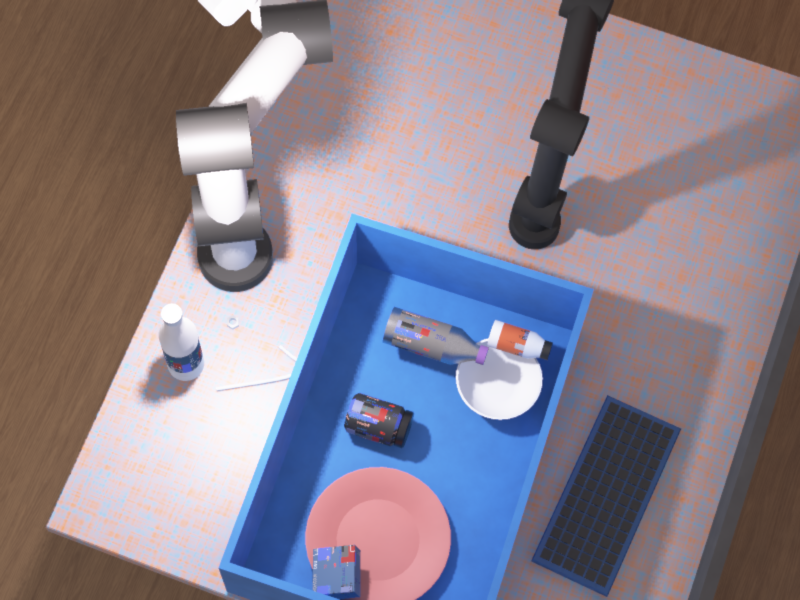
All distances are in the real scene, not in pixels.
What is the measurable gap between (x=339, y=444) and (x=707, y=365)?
2.023 feet

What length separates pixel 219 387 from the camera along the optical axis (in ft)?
9.466

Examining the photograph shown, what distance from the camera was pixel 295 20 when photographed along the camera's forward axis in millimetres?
2675

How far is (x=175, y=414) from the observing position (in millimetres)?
2874

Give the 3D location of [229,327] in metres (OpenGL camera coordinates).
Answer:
(-0.280, -0.045, -2.927)

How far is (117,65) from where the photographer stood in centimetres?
393.3

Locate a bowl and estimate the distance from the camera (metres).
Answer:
[499,384], 2.894 metres

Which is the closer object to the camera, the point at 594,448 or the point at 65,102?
the point at 594,448

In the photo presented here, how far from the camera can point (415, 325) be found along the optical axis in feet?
9.272

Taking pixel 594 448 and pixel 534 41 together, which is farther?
pixel 534 41

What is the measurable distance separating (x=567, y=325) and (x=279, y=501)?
1.806 feet

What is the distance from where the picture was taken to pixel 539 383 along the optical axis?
9.367 feet

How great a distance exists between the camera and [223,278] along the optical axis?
292.3 centimetres

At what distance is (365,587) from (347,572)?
64 millimetres

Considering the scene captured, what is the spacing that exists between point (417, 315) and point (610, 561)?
49.1 centimetres

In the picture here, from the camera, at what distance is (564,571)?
277.8 cm

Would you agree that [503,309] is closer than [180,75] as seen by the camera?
Yes

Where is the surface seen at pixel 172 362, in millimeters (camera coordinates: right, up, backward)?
(-360, -99, -2817)
